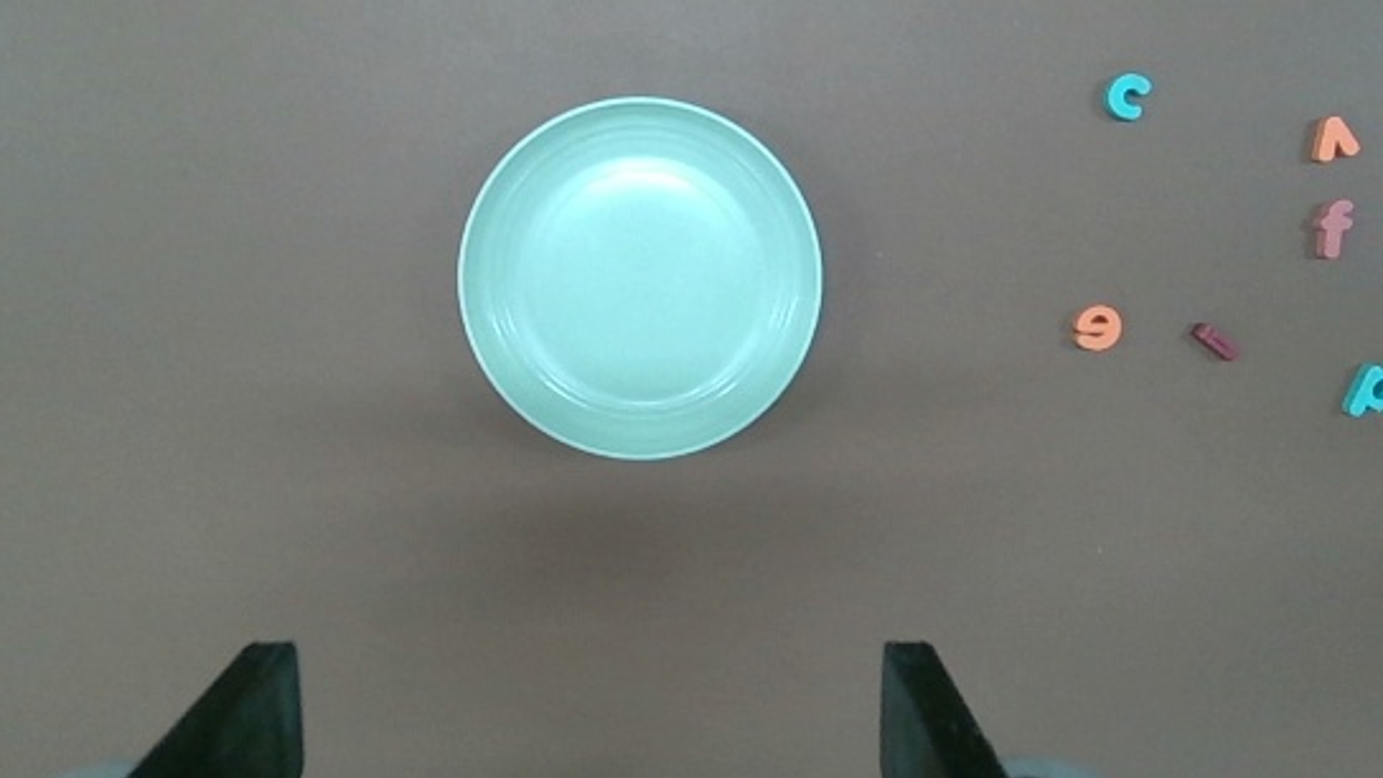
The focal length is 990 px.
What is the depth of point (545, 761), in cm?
59.0
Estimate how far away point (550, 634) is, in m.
0.58
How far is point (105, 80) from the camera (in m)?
0.55
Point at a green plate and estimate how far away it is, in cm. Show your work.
Position in the image: (639, 273)
Endpoints: (478, 197), (801, 359)
Apparent size = sqrt((801 - 478)**2 + (359 - 197)**2) = 361 px
True size ~ 19.6 cm
Depth = focal length * true size / apparent size = 990 * 19.6 / 361 = 53.8 cm
